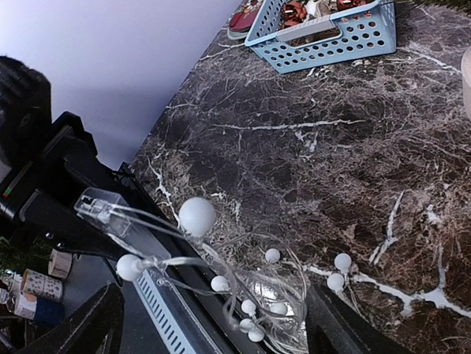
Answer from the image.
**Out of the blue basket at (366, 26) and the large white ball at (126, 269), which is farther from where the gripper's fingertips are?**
the blue basket

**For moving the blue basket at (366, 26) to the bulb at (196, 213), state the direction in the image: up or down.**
down

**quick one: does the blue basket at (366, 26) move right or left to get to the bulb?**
left

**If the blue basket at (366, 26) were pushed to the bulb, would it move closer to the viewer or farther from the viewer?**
closer

